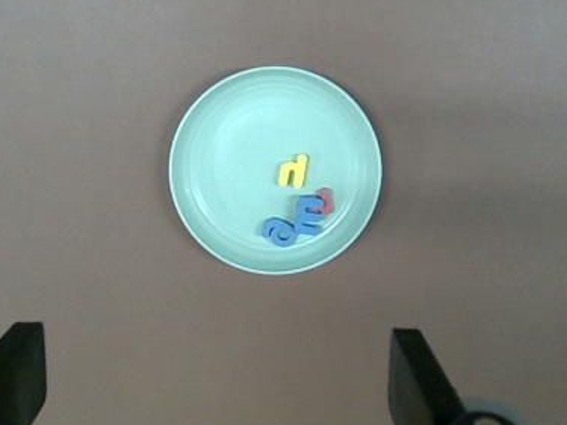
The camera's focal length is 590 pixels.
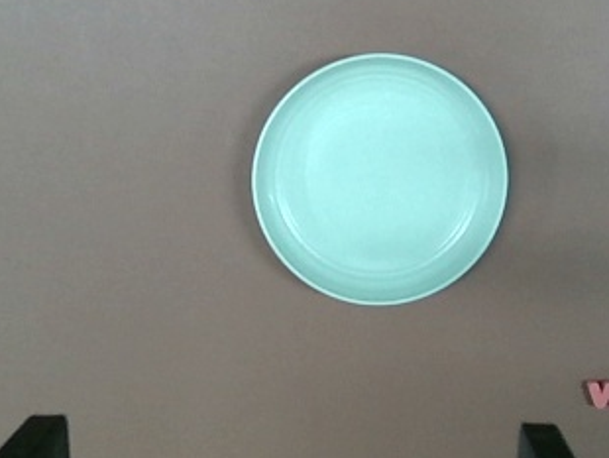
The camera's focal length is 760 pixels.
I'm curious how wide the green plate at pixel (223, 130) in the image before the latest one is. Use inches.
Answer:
7.9 inches
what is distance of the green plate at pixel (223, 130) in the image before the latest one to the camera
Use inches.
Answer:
22.4 inches
